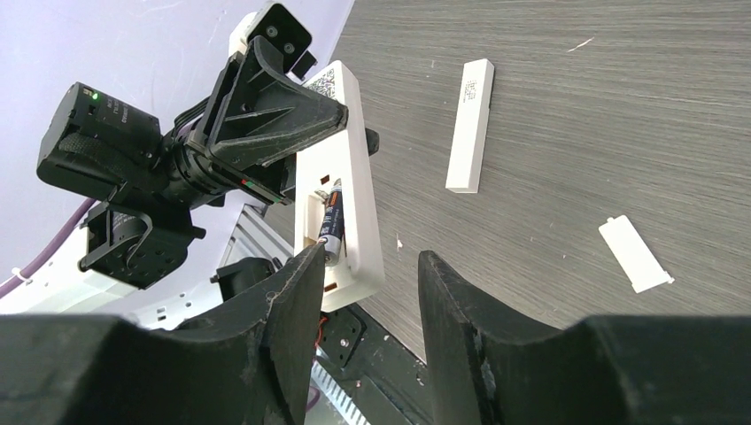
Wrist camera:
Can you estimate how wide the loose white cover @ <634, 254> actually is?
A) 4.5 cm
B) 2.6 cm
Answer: B) 2.6 cm
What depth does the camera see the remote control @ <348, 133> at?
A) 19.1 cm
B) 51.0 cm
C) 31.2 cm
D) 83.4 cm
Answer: A) 19.1 cm
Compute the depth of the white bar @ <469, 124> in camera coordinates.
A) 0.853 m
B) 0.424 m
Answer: B) 0.424 m
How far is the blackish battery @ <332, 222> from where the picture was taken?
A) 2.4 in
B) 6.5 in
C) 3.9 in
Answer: B) 6.5 in
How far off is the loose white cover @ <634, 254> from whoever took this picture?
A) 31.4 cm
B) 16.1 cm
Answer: A) 31.4 cm
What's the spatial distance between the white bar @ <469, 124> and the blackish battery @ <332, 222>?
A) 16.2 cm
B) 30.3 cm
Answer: B) 30.3 cm
